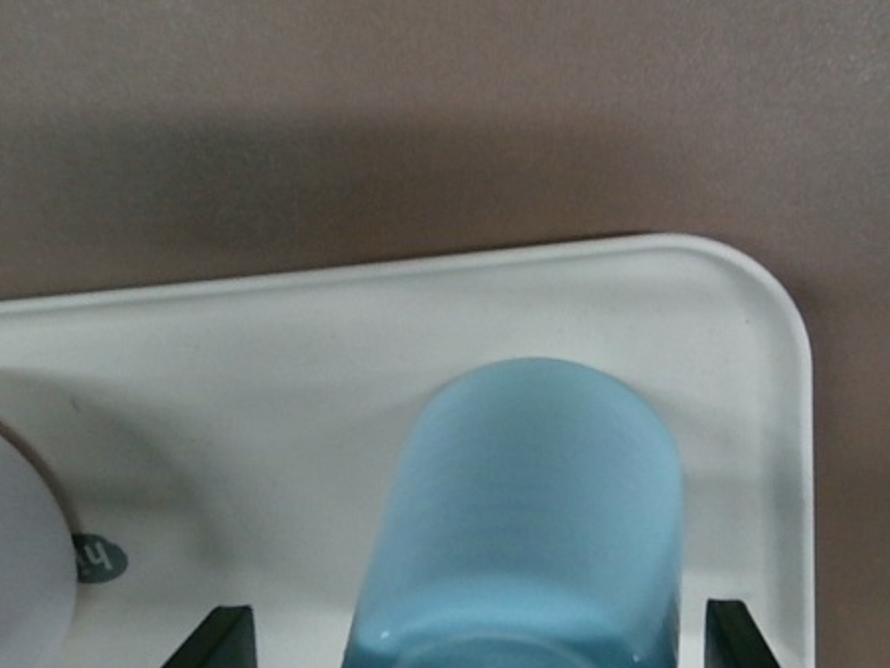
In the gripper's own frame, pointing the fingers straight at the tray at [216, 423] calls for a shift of 7 cm left and 3 cm up.
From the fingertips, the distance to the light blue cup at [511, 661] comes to 5 cm.
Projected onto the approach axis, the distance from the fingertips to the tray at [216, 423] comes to 4 cm.
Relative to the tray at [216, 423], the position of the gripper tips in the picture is lower.
